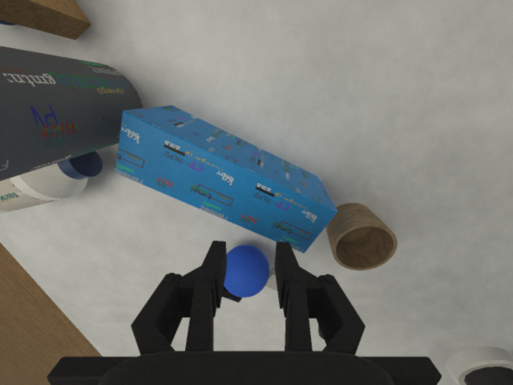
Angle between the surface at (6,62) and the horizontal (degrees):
90
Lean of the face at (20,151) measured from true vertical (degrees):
0
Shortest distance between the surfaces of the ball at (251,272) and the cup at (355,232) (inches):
2.8
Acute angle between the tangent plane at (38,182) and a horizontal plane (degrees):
36
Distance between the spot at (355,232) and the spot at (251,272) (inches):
4.9
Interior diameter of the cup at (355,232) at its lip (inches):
2.0
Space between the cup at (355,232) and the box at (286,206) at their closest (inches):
1.2
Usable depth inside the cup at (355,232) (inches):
1.5
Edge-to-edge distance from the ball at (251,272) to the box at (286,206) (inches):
2.2
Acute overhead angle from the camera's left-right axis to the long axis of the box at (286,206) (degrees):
25
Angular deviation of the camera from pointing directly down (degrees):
27
